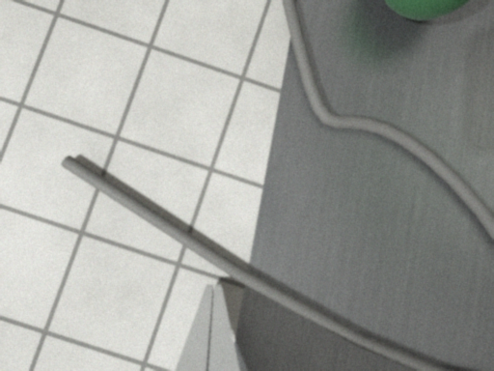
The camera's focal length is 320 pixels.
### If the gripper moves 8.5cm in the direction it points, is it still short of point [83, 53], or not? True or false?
False.

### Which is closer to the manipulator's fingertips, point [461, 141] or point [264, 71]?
Point [264, 71].

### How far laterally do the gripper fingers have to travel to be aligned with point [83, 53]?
5.3cm left.

